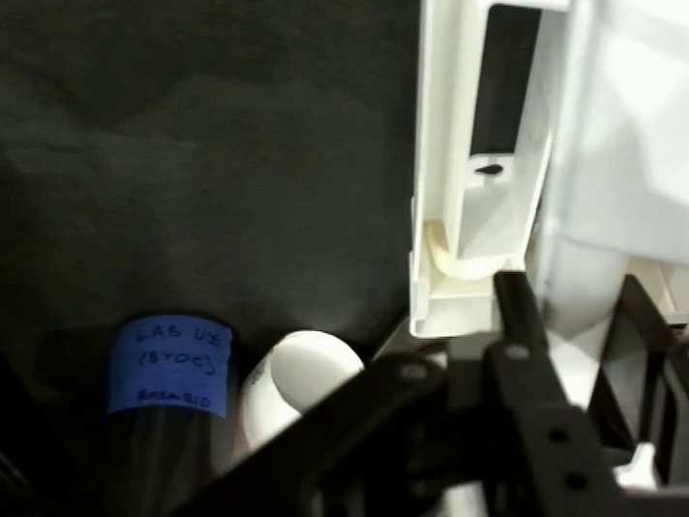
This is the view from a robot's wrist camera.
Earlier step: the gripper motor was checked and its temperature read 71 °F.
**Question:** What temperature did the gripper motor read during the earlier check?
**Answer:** 71 °F

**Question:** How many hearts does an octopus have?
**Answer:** Three hearts

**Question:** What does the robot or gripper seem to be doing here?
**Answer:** Handling a white plastic item

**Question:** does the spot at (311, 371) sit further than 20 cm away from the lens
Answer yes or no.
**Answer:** Yes

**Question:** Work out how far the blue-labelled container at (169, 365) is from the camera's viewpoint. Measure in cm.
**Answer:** Somewhere near 35.5 cm.

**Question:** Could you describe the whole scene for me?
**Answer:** A black gripper reaches in from the lower right, close to some white plastic parts, one of them a long frame with an opening. At the lower left, a dark cylindrical container with a handwritten blue label is next to a white rounded object. Most of the background is a plain dark surface.

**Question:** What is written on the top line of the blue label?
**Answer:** The top line of handwriting appears to read "LAB USE".

